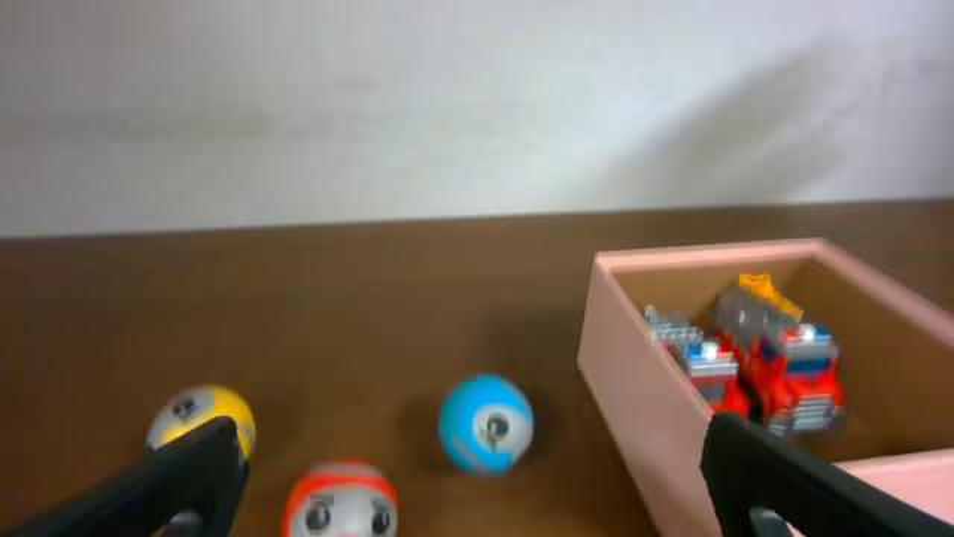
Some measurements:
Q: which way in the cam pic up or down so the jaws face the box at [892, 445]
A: down
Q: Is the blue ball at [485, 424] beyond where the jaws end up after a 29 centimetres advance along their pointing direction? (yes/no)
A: no
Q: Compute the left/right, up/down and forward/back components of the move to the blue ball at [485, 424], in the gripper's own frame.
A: 0.4 centimetres to the right, 13.1 centimetres down, 14.1 centimetres forward
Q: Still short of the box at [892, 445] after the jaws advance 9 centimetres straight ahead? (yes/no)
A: yes
